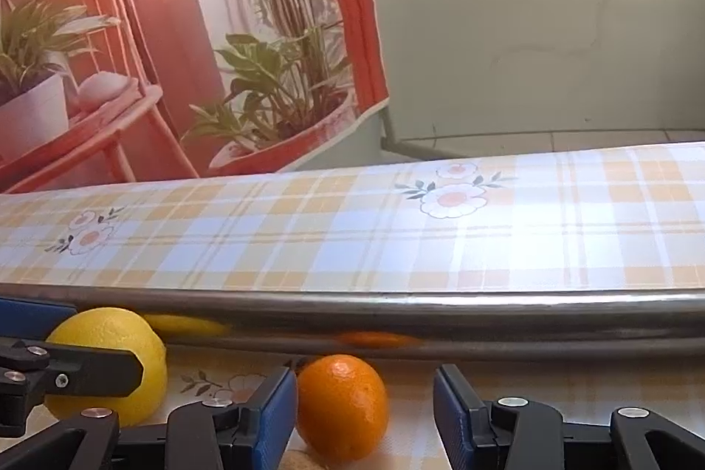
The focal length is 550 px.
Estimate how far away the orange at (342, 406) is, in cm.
19.7
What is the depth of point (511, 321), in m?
0.20
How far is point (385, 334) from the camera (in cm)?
21.9
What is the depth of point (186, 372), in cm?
25.3
